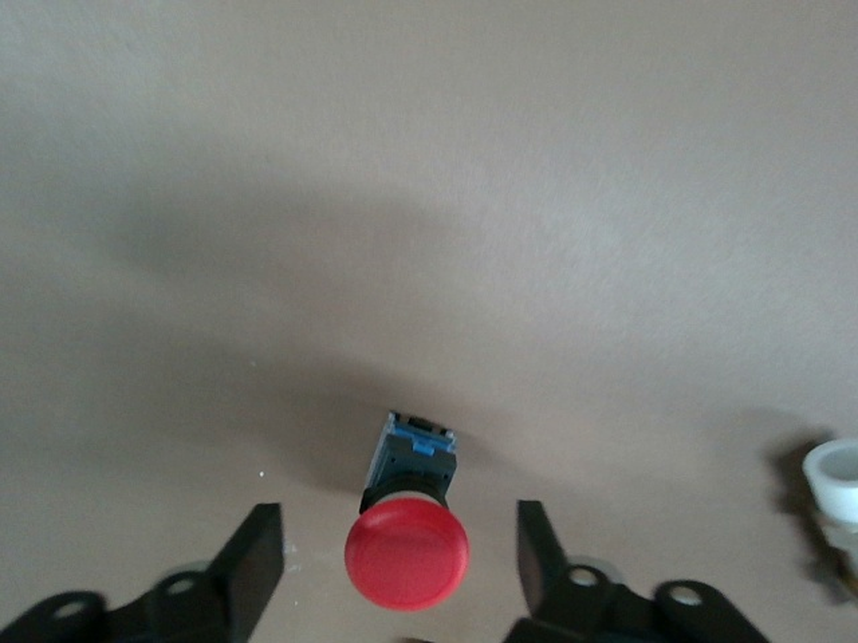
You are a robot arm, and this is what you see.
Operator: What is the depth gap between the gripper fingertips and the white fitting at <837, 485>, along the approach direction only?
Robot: roughly 0.043 metres
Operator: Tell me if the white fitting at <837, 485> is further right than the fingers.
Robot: yes
